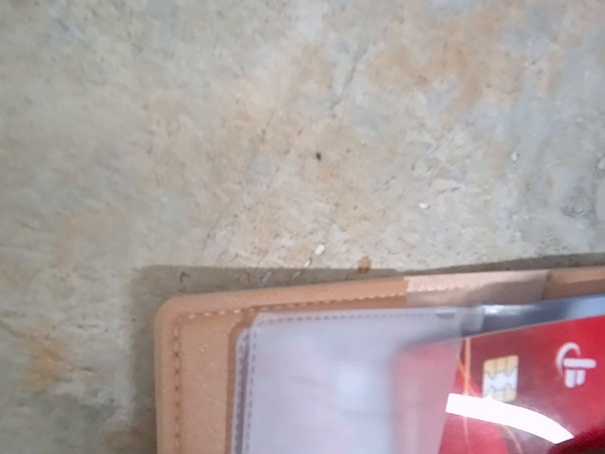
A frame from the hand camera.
[request] What depth would a depth sensor at the camera report for the holder near (198,391)? [mm] No need to be exact. Write numbers in words.
[reply] eighty-one millimetres
[request] Tell me the distance from the viewpoint to the spot at pixel (319,250). [mm] No need to be exact. Write numbers in words.
[reply] ninety-eight millimetres
[request] So how far is the spot at pixel (492,348) from the holder near (198,391)? [mm] No need to be exact. Write numbers in words.
[reply] seventy millimetres
[request] Next: the spot at pixel (155,38) or the spot at pixel (492,348), which is closer to the camera?
[reply] the spot at pixel (155,38)
